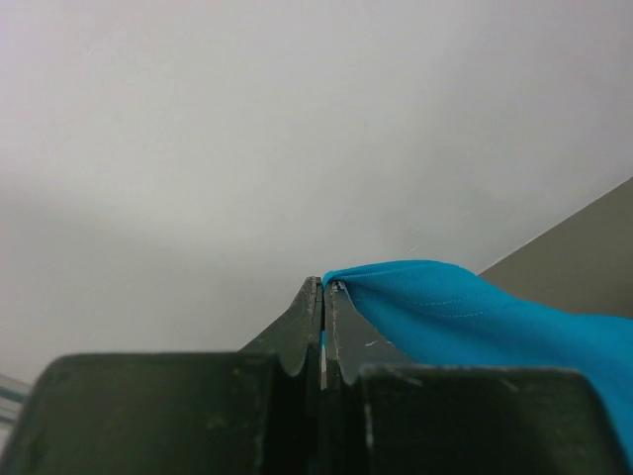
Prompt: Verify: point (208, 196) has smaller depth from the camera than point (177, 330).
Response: yes

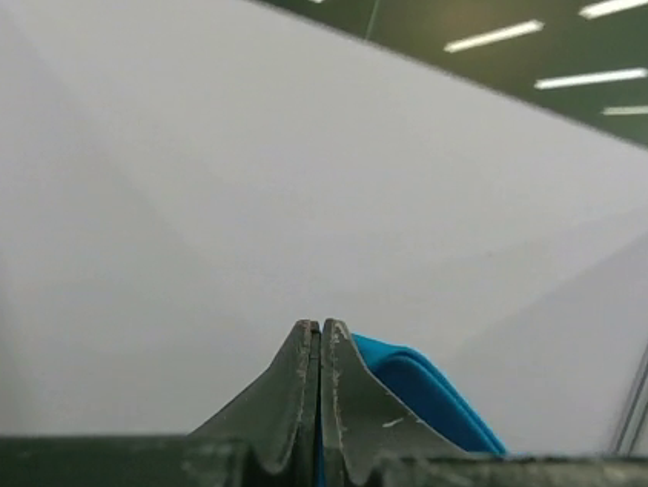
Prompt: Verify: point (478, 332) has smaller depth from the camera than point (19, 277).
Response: no

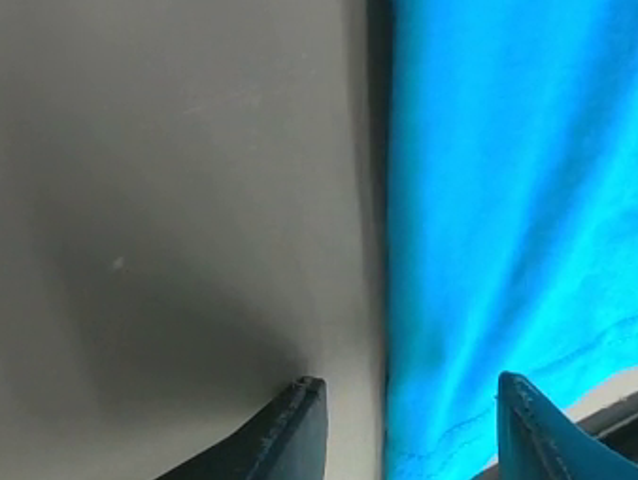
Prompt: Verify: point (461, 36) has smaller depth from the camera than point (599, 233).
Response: yes

